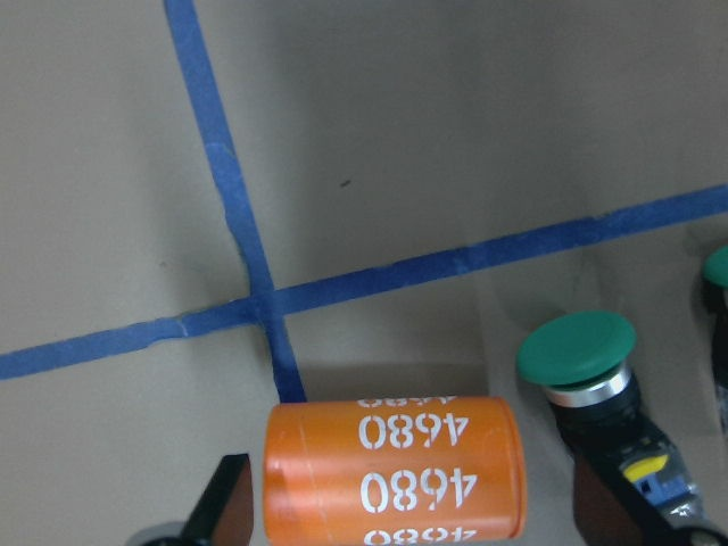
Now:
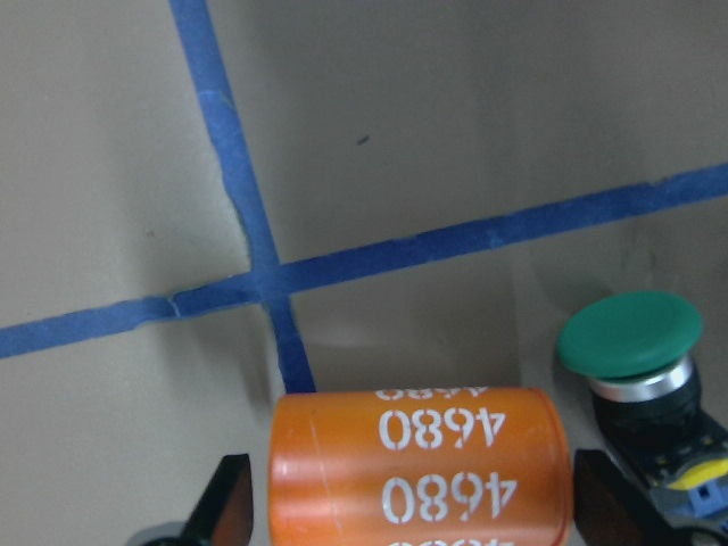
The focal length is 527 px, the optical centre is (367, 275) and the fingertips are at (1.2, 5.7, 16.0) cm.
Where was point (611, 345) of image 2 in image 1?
[559, 357]
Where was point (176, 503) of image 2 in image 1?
[181, 503]
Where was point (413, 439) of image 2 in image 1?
[388, 440]
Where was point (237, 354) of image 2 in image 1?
[237, 369]
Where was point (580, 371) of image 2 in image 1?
[535, 381]
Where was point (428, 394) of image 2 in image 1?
[403, 402]
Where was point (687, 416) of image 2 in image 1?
[627, 420]
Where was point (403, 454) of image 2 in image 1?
[379, 453]
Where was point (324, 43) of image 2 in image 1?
[312, 103]
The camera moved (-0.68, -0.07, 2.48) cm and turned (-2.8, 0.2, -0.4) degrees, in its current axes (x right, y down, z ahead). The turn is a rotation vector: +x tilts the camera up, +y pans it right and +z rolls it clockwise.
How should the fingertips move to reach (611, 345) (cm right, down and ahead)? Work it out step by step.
In image 1: (559, 357)
Lens distortion: small
Without the rotation = (559, 357) rotated by (2.8, -0.2, 0.4) degrees = (555, 332)
Parallax in x = 555 - 611 = -56 px
Pixels from centre = 555 - 367 = 188 px
Depth = (focal length * move right - pixels from centre * move ahead) / parallax = (527 * (-0.68) - 188 * 2.48) / (-56) = (-358.36 - 466.24) / (-56) = -824.6 / (-56) = 14.7 cm
Right of the camera = (x - centre x) * depth / focal length = (611 - 367) * 14.7 / 527 = 6.8 cm
Down from the camera = (y - centre y) * depth / focal length = (345 - 275) * 14.7 / 527 = 2.0 cm
Offset = (right, down, depth) - fingertips = (6.8, 2.0, 14.7) - (1.2, 5.7, 16.0) = (5.6, -3.7, -1.3) cm
Between the fingers? no
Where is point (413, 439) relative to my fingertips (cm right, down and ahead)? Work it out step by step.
In image 1: (388, 440)
Lens distortion: small
Without the rotation = (388, 440) rotated by (2.8, -0.2, 0.4) degrees = (385, 412)
Parallax in x = 385 - 413 = -28 px
Pixels from centre = 385 - 367 = 18 px
Depth = (focal length * move right - pixels from centre * move ahead) / parallax = (527 * (-0.68) - 18 * 2.48) / (-28) = (-358.36 - 44.64) / (-28) = -403 / (-28) = 14.4 cm
Right of the camera = (x - centre x) * depth / focal length = (413 - 367) * 14.4 / 527 = 1.3 cm
Down from the camera = (y - centre y) * depth / focal length = (439 - 275) * 14.4 / 527 = 4.5 cm
Offset = (right, down, depth) - fingertips = (1.3, 4.5, 14.4) - (1.2, 5.7, 16.0) = (0.1, -1.2, -1.6) cm
Between the fingers? maybe
